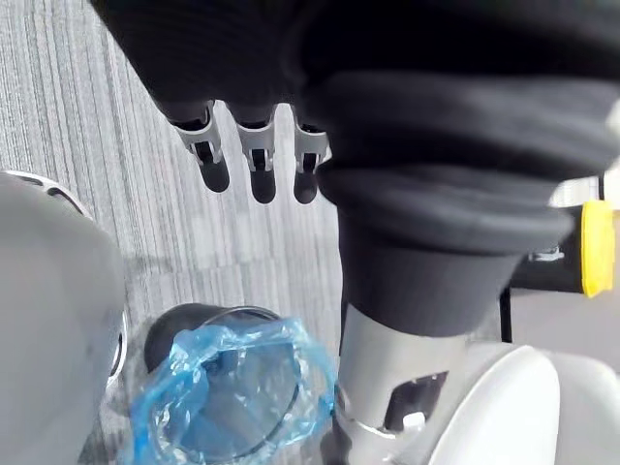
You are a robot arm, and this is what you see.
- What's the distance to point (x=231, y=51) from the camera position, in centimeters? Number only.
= 6.2
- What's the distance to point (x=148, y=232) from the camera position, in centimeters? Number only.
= 55.5
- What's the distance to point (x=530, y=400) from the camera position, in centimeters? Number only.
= 72.1
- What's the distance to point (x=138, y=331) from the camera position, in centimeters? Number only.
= 54.3
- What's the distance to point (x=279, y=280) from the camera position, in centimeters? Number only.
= 73.2
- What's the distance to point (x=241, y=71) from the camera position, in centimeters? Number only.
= 6.7
